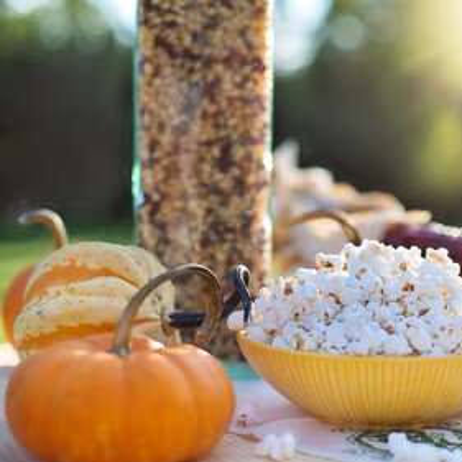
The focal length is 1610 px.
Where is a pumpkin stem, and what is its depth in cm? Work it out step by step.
Pixel: (155, 283)
Endpoints: (114, 332), (219, 285)
Size in pixels = sqrt((219 - 114)^2 + (332 - 285)^2) = 115 px
True size: about 5.3 cm
Distance = focal length * true size / size in pixels = 1610 * 5.3 / 115 = 74.2 cm
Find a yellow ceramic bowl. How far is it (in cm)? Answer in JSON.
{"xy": [378, 385], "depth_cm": 77.9}
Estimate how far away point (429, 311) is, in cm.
79.8
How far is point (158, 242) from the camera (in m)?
1.004
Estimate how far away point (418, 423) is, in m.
0.813
